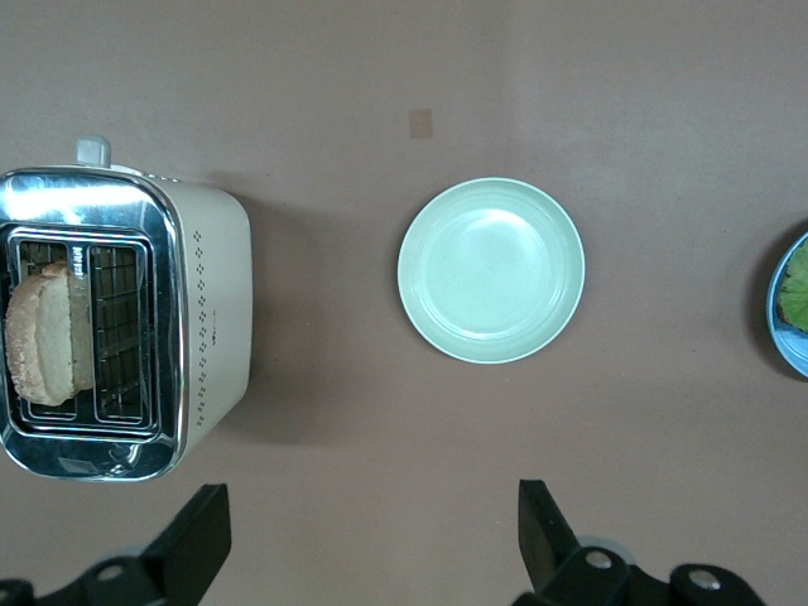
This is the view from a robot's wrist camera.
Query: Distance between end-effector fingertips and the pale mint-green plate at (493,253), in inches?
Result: 15.8
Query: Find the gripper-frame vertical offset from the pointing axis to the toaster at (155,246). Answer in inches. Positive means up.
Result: 3.6
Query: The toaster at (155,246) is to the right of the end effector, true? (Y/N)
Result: N
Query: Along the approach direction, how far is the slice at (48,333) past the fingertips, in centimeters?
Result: 17.9
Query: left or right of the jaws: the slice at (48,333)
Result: left
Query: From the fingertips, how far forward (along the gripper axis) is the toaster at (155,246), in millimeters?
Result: 204
